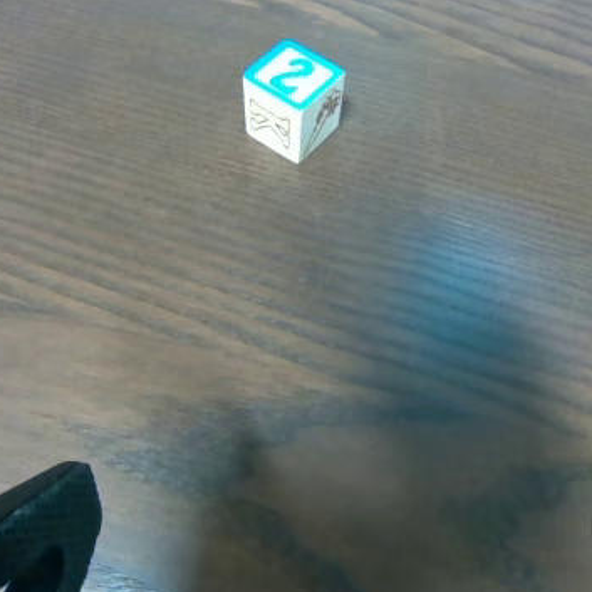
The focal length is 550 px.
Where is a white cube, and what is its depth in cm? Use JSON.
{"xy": [292, 83], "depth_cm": 20.6}
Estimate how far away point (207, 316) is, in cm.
19.4
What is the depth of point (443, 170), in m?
0.235
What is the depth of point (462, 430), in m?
0.184
